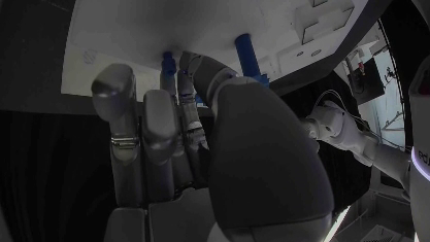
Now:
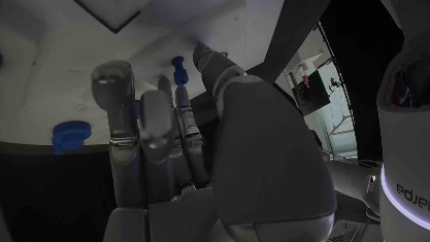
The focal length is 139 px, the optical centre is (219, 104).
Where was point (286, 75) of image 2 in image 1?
[342, 61]
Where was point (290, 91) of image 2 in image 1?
[345, 77]
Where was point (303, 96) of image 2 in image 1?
[358, 84]
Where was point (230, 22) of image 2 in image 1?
[329, 37]
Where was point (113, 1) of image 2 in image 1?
[309, 35]
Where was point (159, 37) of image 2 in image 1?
[300, 43]
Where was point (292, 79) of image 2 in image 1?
[348, 65]
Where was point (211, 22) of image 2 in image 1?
[322, 37]
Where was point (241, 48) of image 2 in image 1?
[327, 47]
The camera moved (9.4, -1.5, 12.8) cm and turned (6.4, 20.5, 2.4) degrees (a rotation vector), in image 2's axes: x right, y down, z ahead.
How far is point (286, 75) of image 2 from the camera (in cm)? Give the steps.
In image 1: (342, 61)
Lens distortion: too large to triangulate
Depth by eye ≈ 155.1 cm
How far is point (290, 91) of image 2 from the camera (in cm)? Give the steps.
In image 1: (345, 77)
Lens distortion: too large to triangulate
Depth by eye ≈ 152.2 cm
